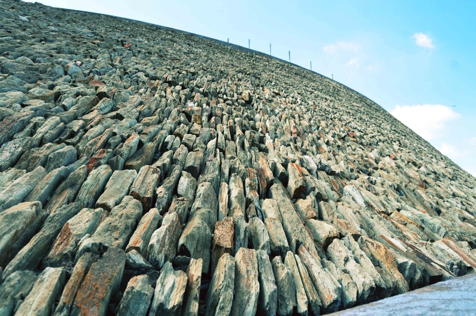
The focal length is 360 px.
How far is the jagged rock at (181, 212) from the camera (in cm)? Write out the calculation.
Endpoints: (187, 198), (181, 224)
Physical size ≈ 22.8 cm
Size in the image = √((187 − 181)² + (224 − 198)²) = 27 px
Distance from the camera = focal length × physical size / size in the image = 360 × 22.8 / 27 = 304.0 cm
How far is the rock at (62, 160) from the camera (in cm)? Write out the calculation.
Endpoints: (44, 166), (76, 150)
Physical size ≈ 33.0 cm
Size in the image = √((76 − 44)² + (166 − 150)²) = 36 px
Distance from the camera = focal length × physical size / size in the image = 360 × 33.0 / 36 = 330.0 cm
